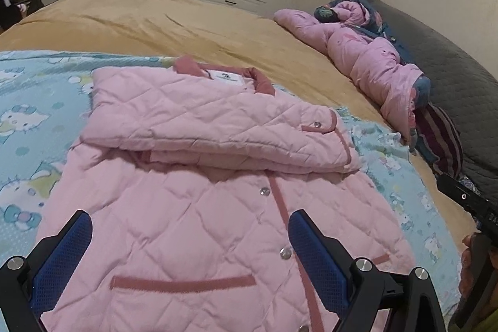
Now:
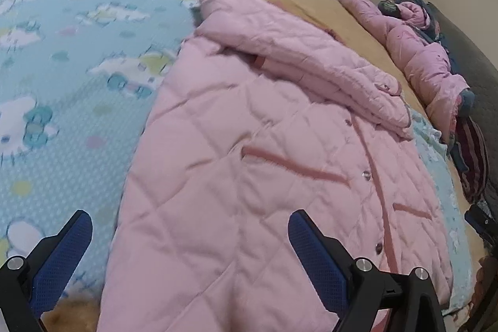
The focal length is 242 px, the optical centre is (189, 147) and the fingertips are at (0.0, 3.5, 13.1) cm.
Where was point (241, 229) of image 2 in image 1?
out of view
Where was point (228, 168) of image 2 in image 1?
[96, 304]
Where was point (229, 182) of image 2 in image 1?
[98, 316]
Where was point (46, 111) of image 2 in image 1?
out of view
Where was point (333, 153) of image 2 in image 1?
[234, 247]
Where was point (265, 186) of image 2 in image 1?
[134, 316]
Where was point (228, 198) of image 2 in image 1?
[97, 331]
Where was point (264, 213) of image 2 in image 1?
out of view
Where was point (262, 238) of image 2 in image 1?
out of view
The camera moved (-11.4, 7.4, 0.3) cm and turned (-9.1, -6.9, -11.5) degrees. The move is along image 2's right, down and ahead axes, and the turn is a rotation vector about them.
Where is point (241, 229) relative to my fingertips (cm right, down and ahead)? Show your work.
Same point in image 1: out of view, so can't triangulate
Depth ≈ 16.9 cm
Right of the camera ≈ 3.8 cm
Down from the camera ≈ 6.1 cm
From the fingertips = (right, down, depth) - fingertips = (3.8, 6.1, 16.9) - (0.0, 3.5, 13.1) = (3.8, 2.6, 3.8) cm
Between the fingers? no
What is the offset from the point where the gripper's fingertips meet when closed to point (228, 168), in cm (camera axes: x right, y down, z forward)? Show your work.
Same point in image 1: (96, 304)
Lens distortion: too large to triangulate
Depth ≈ 19.0 cm
Right of the camera = (x - centre x) · depth / focal length = (228 - 189) · 19.0 / 242 = 3.1 cm
Down from the camera = (y - centre y) · depth / focal length = (168 - 147) · 19.0 / 242 = 1.6 cm
From the fingertips = (right, down, depth) - fingertips = (3.1, 1.6, 19.0) - (0.0, 3.5, 13.1) = (3.1, -1.9, 5.9) cm
Between the fingers? no
